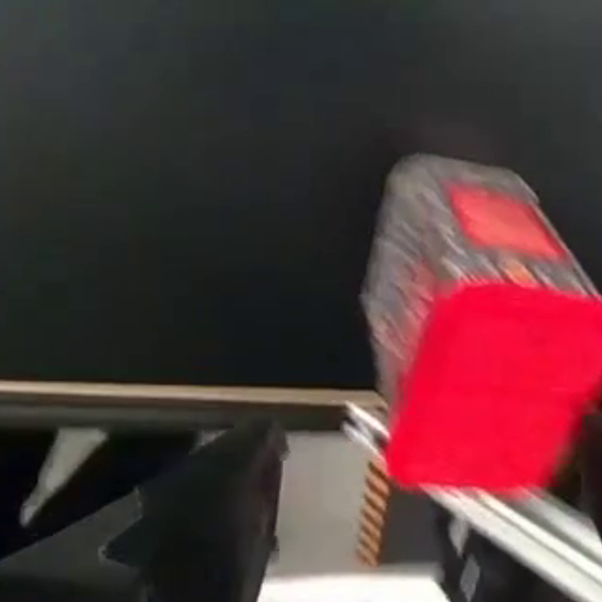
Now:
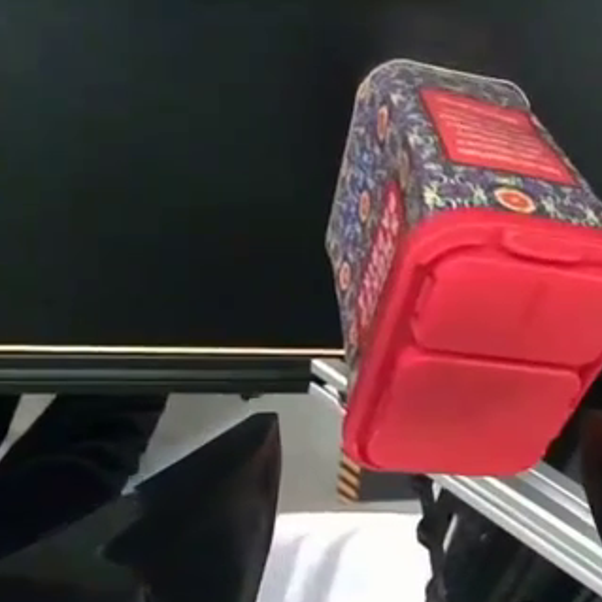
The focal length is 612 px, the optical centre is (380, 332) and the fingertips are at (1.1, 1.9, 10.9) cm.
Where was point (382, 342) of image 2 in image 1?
[414, 379]
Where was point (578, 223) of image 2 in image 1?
[565, 290]
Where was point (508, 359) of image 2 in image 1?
[515, 395]
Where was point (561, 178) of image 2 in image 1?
[555, 256]
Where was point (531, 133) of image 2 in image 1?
[532, 220]
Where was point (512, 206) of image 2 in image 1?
[516, 277]
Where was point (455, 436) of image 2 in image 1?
[474, 457]
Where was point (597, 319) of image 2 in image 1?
[582, 364]
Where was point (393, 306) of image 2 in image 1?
[420, 351]
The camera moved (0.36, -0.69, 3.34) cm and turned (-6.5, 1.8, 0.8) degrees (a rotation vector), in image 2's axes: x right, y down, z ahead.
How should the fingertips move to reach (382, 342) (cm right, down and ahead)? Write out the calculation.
Match in image 1: (414, 379)
Lens distortion: small
With the camera's turn undone = (414, 379) rotated by (6.5, -1.8, -0.8) degrees = (395, 309)
Parallax in y = 309 − 342 = -33 px
Pixels from centre = 309 − 332 = -23 px
Depth = (focal length × move down − pixels from centre × move ahead) ÷ parallax = (612 × (-0.69) − (-23) × 3.34) ÷ (-33) = (-422.28 − (-76.82)) ÷ (-33) = -345.46 ÷ (-33) = 10.5 cm
Right of the camera = (x − centre x) × depth ÷ focal length = (382 − 380) × 10.5 ÷ 612 = 0.0 cm
Down from the camera = (y − centre y) × depth ÷ focal length = (342 − 332) × 10.5 ÷ 612 = 0.2 cm
Offset = (right, down, depth) − fingertips = (0.0, 0.2, 10.5) − (1.1, 1.9, 10.9) = (-1.1, -1.7, -0.4) cm
Is that point where the fingertips would close? maybe
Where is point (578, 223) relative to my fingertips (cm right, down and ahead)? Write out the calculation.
Match in image 1: (565, 290)
Lens distortion: small
With the camera's turn undone = (565, 290) rotated by (6.5, -1.8, -0.8) degrees = (546, 218)
Parallax in x = 546 − 578 = -32 px
Pixels from centre = 546 − 380 = 166 px
Depth = (focal length × move right − pixels from centre × move ahead) ÷ parallax = (612 × 0.36 − 166 × 3.34) ÷ (-32) = (220.32 − 554.44) ÷ (-32) = -334.12 ÷ (-32) = 10.4 cm
Right of the camera = (x − centre x) × depth ÷ focal length = (578 − 380) × 10.4 ÷ 612 = 3.4 cm
Down from the camera = (y − centre y) × depth ÷ focal length = (223 − 332) × 10.4 ÷ 612 = -1.9 cm
Offset = (right, down, depth) − fingertips = (3.4, -1.9, 10.4) − (1.1, 1.9, 10.9) = (2.3, -3.8, -0.5) cm
Is that point where the fingertips would close? no
